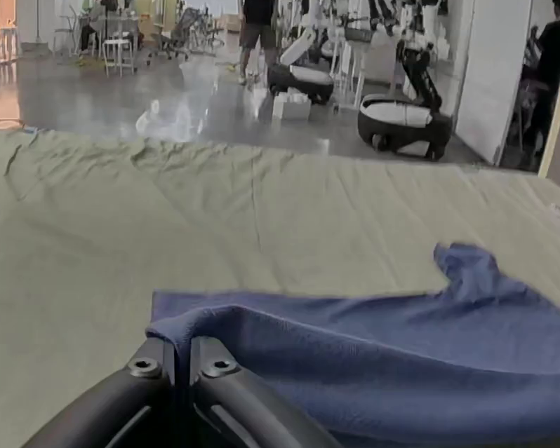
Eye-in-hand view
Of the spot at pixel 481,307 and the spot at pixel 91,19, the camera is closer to the spot at pixel 481,307.
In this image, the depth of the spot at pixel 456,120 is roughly 357 cm.
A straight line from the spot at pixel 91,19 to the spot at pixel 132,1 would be 93 cm long.
